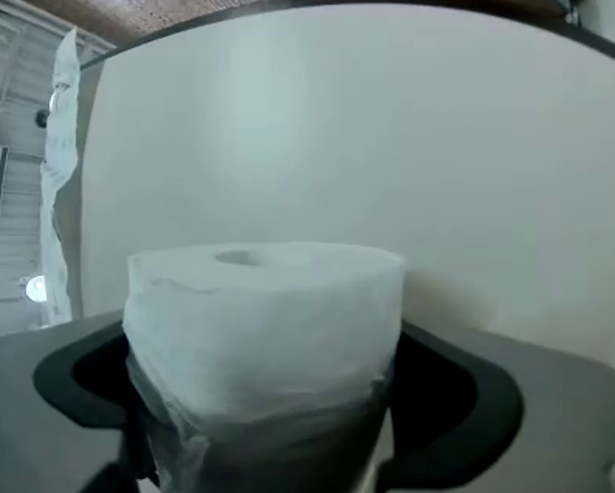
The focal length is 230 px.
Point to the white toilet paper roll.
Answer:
(267, 360)

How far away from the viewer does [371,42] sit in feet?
0.363

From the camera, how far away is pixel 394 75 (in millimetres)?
113

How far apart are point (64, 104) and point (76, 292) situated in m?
0.383

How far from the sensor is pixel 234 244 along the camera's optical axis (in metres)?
0.172

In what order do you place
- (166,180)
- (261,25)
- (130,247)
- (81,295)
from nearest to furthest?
(261,25) < (166,180) < (130,247) < (81,295)

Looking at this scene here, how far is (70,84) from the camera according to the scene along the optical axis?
0.231 meters

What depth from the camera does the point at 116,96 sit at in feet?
0.675

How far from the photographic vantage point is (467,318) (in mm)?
130

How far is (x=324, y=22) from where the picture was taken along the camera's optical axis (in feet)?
0.375

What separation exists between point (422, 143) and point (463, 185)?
0.032m

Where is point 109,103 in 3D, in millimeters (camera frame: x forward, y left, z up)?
(215, 279, 194)

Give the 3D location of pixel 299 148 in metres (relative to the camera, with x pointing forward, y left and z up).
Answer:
(0.141, 0.004, 0.063)

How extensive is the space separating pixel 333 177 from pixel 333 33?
0.099m

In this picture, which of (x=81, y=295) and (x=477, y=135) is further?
(x=81, y=295)

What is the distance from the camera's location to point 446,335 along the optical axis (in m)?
0.135

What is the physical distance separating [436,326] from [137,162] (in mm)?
304

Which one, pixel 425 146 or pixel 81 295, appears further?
pixel 81 295
